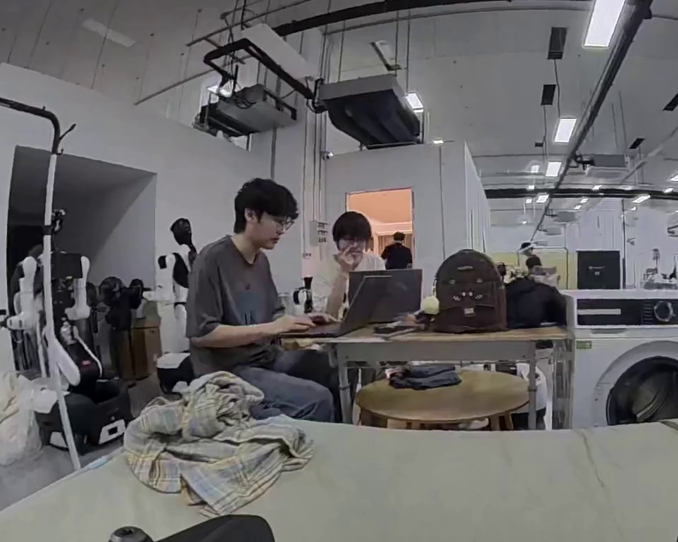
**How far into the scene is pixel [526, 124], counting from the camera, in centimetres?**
approximately 711.4 cm

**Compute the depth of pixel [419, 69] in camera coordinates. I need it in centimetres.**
approximately 656.2 cm

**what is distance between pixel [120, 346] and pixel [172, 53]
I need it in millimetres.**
approximately 4218 mm

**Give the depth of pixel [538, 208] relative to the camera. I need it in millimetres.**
approximately 6992 mm

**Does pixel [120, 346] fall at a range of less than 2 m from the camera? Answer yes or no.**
no

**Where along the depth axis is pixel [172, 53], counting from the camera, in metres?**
approximately 5.463 m

